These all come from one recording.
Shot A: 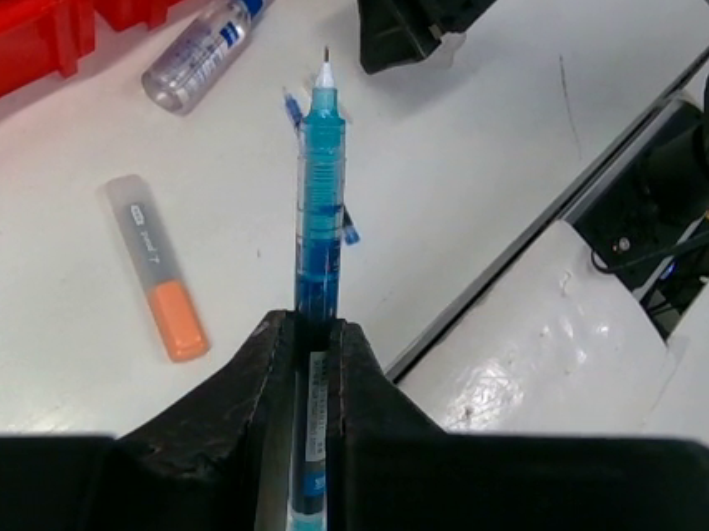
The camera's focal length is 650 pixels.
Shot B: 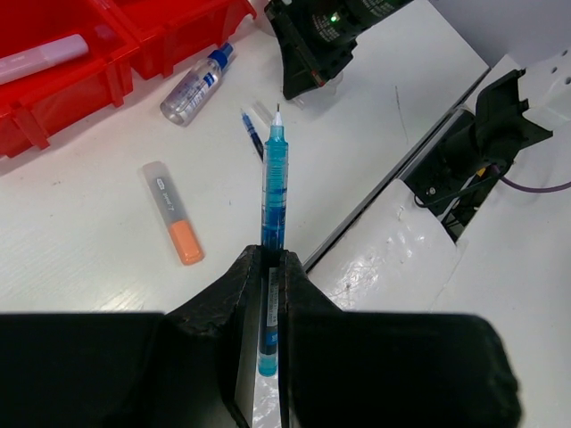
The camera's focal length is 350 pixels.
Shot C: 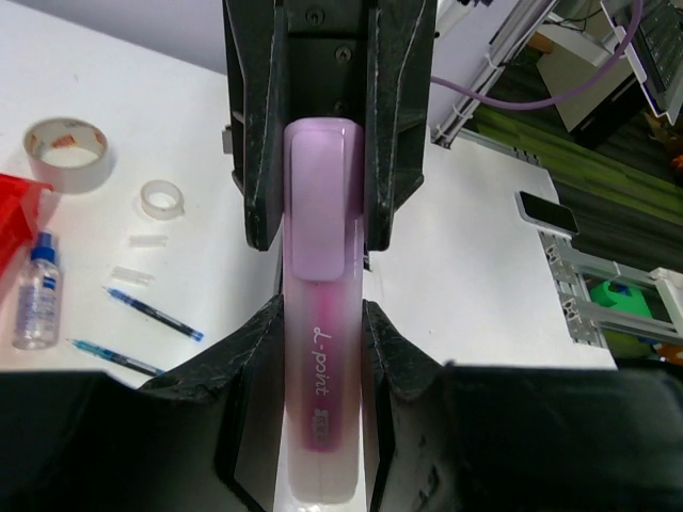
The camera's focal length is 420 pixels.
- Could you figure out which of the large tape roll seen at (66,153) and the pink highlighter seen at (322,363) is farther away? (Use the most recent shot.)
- The large tape roll
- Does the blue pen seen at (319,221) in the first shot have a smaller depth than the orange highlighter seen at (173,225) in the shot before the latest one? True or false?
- True
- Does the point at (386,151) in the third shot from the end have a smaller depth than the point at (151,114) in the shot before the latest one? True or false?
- False
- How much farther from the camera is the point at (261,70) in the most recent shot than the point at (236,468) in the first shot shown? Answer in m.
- 0.06 m
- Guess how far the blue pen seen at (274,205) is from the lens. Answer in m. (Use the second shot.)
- About 0.14 m
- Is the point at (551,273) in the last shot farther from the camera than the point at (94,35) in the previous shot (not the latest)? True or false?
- True
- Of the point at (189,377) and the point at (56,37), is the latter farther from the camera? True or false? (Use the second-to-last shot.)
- True
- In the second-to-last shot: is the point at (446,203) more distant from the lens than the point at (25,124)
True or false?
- True
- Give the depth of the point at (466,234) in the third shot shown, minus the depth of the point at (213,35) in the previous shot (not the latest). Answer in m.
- 0.32 m
